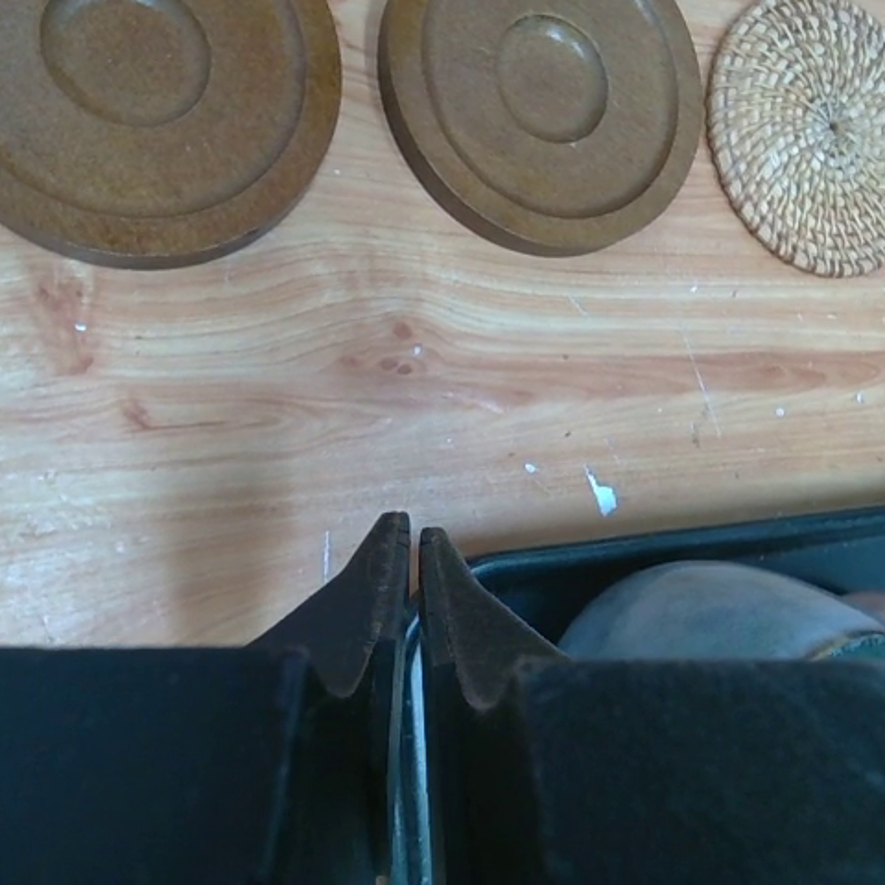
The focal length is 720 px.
the woven coaster at [815, 100] fingertip range (cm): 23.7
